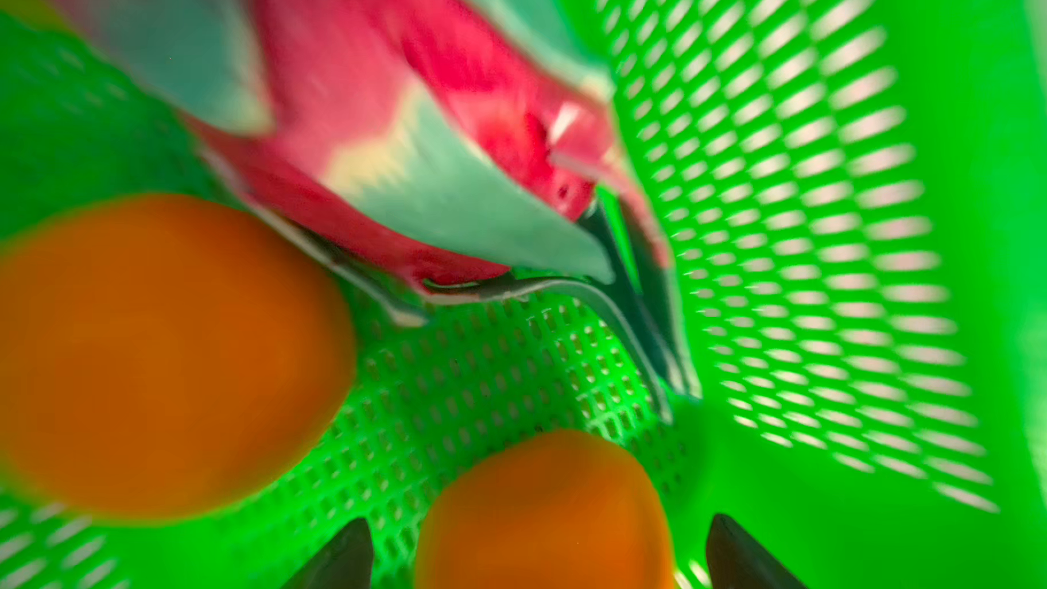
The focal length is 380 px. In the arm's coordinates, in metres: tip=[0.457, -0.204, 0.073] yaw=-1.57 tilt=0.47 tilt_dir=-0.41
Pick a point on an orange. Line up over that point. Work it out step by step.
Orange: at (178, 343)
Where the gripper would land: (503, 446)
Error right in the image ≈ -0.075 m
Error up in the image ≈ 0.046 m
Image right, in the arm's axes = (cos(yaw), sin(yaw)) = (cos(-1.57), sin(-1.57)) = (0.001, -1.000)
Image up, in the arm's axes = (-sin(yaw), cos(yaw)) = (1.000, 0.001)
Move = error right × image right + error up × image up = -0.075 × (0.001, -1.000) + 0.046 × (1.000, 0.001) = (0.046, 0.075) m
New position = tip + move = (0.457, -0.204) + (0.046, 0.075) = (0.503, -0.129) m
Distance to move = √(0.046² + 0.075²) = 0.088 m
Lined up before moving (within 0.02 m)? 0.088 ≥ 0.02, so no
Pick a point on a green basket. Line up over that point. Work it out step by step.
Green basket: at (855, 159)
Where the gripper would land: (503, 446)
Error right in the image ≈ 0.066 m
Error up in the image ≈ 0.081 m
Image right, in the arm's axes = (cos(yaw), sin(yaw)) = (cos(-1.57), sin(-1.57)) = (0.001, -1.000)
Image up, in the arm's axes = (-sin(yaw), cos(yaw)) = (1.000, 0.001)
Move = error right × image right + error up × image up = 0.066 × (0.001, -1.000) + 0.081 × (1.000, 0.001) = (0.081, -0.066) m
New position = tip + move = (0.457, -0.204) + (0.081, -0.066) = (0.538, -0.270) m
Distance to move = √(0.081² + (-0.066)²) = 0.104 m
Lined up before moving (within 0.02 m)? 0.104 ≥ 0.02, so no
